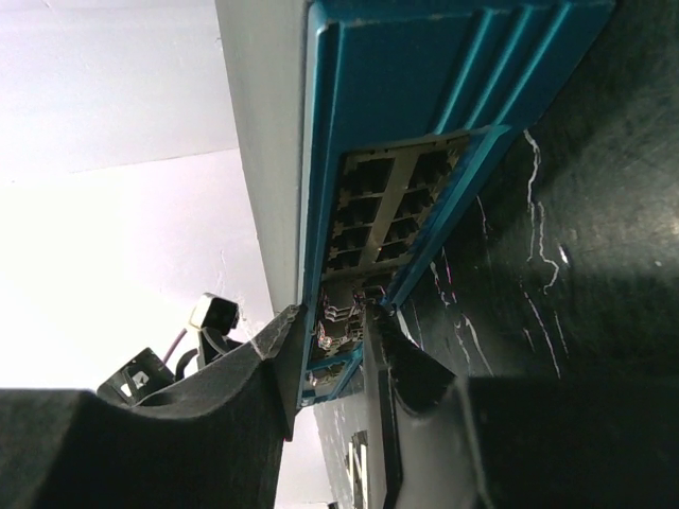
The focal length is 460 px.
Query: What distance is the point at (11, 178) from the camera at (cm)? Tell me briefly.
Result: About 88 cm.
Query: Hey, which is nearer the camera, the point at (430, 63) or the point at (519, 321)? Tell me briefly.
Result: The point at (430, 63), I think.
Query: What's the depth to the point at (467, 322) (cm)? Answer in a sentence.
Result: The camera is 13 cm from the point at (467, 322).
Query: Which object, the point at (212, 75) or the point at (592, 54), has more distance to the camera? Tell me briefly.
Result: Probably the point at (212, 75).
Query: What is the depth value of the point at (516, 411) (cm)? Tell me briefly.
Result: Depth: 3 cm.
